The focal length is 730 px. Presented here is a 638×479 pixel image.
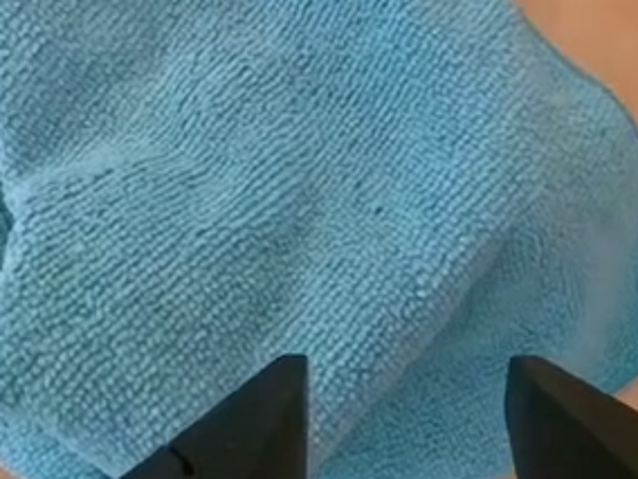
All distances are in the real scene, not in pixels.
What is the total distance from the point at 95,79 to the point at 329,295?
72 mm

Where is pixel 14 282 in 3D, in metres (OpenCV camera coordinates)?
(-0.062, 0.009, 0.151)

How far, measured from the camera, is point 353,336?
0.15 m

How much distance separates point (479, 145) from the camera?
154 mm

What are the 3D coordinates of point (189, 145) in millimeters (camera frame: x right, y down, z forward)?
(-29, -21, 164)

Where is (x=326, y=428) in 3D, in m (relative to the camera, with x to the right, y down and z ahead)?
(0.002, 0.039, 0.148)

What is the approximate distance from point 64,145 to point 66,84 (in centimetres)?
1.4

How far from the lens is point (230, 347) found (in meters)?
0.15

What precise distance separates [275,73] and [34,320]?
0.246 ft

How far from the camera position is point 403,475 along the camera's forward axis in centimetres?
16.8

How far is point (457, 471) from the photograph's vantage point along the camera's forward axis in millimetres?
171

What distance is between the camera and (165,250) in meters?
0.15

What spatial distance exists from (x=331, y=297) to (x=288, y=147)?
0.04 meters

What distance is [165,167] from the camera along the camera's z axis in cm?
16.1

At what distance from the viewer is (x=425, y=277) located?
0.15 meters

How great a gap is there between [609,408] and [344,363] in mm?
71

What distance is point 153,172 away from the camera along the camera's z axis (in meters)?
0.16

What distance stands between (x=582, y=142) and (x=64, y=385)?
12.3cm
